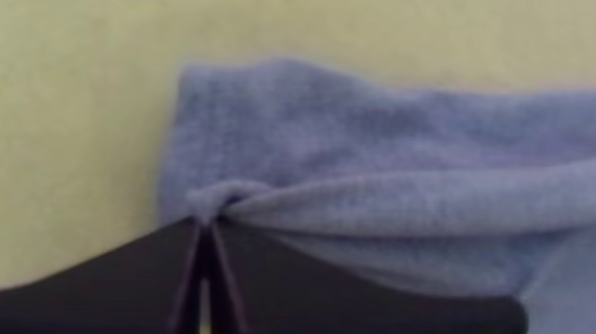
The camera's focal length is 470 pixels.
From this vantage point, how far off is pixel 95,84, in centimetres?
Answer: Approx. 18.4 centimetres
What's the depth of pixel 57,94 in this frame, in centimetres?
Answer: Approx. 17.8 centimetres
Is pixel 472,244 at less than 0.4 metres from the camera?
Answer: Yes
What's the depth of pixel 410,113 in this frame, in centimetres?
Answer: Approx. 18.8 centimetres
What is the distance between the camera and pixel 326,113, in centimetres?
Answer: Approx. 17.1 centimetres
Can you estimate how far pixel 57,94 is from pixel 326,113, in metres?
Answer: Approx. 0.114 metres
